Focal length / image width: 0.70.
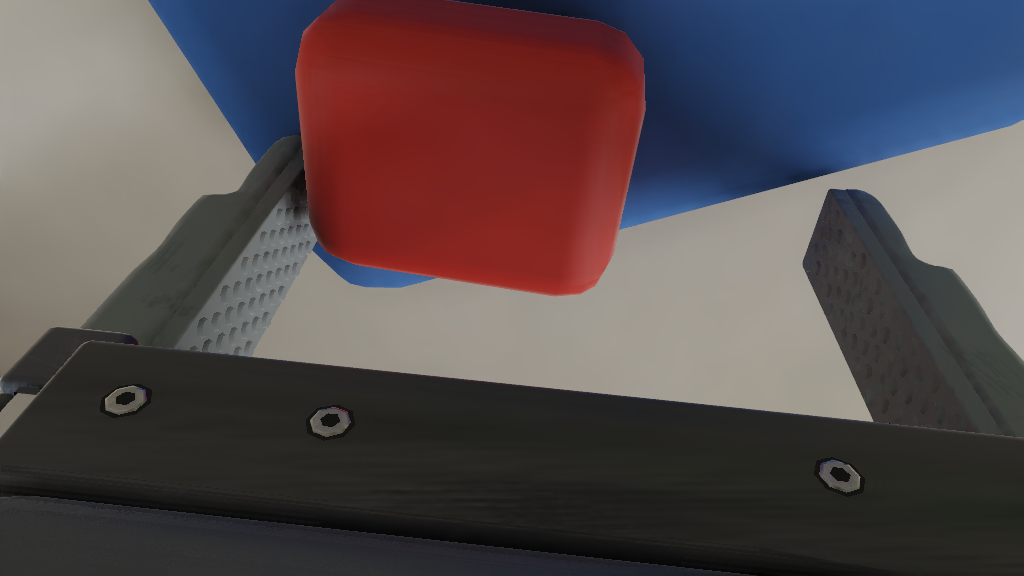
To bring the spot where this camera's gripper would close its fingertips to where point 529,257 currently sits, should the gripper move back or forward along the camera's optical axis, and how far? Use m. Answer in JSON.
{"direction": "back", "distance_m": 0.031}

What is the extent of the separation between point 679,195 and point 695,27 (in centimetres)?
3.6

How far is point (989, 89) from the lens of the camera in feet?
0.426

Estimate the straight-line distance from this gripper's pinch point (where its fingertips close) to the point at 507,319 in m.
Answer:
0.100

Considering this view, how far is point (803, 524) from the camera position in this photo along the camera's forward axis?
0.217 ft

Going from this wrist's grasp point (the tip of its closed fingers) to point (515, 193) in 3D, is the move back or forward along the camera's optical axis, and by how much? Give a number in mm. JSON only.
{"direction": "back", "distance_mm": 39}

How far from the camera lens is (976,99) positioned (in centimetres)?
13.2

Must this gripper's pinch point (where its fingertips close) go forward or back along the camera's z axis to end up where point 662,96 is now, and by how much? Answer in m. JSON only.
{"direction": "back", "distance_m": 0.023}

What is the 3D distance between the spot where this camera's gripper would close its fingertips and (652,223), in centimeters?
7.5

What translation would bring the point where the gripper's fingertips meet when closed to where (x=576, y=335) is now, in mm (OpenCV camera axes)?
(10, 36, 96)

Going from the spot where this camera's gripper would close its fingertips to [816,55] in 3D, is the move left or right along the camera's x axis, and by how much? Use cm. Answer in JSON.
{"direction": "right", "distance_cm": 4.2}

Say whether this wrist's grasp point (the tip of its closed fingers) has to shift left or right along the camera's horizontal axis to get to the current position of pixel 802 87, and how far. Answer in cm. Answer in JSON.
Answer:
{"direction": "right", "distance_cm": 4.1}

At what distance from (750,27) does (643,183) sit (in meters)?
0.037

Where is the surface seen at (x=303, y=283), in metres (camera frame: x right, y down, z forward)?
(-0.073, -0.002, 0.255)

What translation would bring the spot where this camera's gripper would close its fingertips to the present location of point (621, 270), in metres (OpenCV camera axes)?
(0.024, 0.013, 0.079)

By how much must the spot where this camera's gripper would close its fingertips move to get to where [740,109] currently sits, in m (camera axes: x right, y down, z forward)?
(0.031, -0.015, -0.024)

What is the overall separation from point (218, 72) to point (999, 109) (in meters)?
0.154

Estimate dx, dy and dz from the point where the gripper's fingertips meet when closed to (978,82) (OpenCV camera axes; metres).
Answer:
(0.070, -0.017, -0.033)

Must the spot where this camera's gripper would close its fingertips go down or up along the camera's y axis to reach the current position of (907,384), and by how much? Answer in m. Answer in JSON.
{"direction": "down", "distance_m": 0.034}

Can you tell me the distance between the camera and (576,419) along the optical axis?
0.075m
